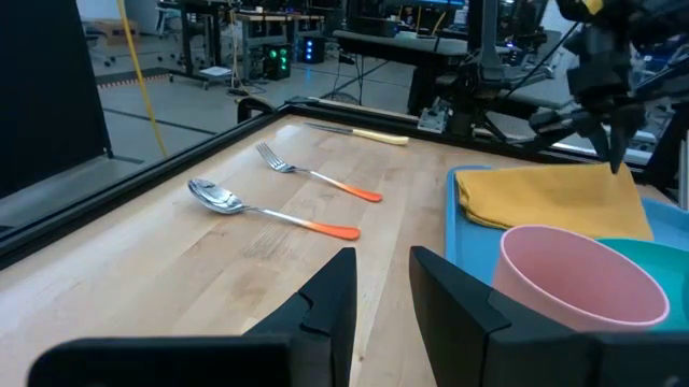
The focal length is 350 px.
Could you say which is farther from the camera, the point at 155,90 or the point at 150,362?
the point at 155,90

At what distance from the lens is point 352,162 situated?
1.849ft

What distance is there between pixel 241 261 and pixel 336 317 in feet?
0.934

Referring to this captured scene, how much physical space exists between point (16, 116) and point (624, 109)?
230.8 centimetres

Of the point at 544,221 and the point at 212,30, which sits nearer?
the point at 544,221

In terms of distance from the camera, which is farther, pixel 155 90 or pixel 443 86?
pixel 155 90

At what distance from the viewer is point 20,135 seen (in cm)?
169.6

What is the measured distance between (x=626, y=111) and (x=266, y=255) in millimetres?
458

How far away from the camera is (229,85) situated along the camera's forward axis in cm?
386.1

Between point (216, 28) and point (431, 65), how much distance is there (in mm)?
3560

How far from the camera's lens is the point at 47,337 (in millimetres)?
239

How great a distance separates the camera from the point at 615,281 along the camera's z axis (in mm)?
203

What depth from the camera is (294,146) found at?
59.7 cm

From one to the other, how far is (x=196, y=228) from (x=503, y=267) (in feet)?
0.985

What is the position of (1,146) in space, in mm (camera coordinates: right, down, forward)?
(-1621, -234, 1619)

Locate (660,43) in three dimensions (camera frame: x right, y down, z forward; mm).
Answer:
(382, -187, 422)

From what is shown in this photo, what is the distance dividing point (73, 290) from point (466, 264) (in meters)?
0.352

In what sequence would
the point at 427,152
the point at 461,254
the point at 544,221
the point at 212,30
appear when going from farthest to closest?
1. the point at 212,30
2. the point at 427,152
3. the point at 544,221
4. the point at 461,254

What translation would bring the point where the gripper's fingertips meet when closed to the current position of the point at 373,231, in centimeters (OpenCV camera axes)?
(1.9, 2.1, 29.1)

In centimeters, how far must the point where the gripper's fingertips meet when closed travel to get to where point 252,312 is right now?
20.3

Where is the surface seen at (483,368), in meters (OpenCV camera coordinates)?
(0.024, 0.030, 0.060)

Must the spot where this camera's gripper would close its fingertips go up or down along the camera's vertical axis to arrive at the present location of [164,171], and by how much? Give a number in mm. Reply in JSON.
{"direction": "up", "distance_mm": 52}

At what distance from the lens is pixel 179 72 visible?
12.301 ft

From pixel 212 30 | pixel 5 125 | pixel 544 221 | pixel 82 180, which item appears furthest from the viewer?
pixel 212 30

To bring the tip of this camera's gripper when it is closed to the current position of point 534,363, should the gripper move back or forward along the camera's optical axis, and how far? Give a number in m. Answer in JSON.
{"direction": "back", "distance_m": 0.063}

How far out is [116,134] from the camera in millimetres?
2481

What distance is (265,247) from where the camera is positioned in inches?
13.88
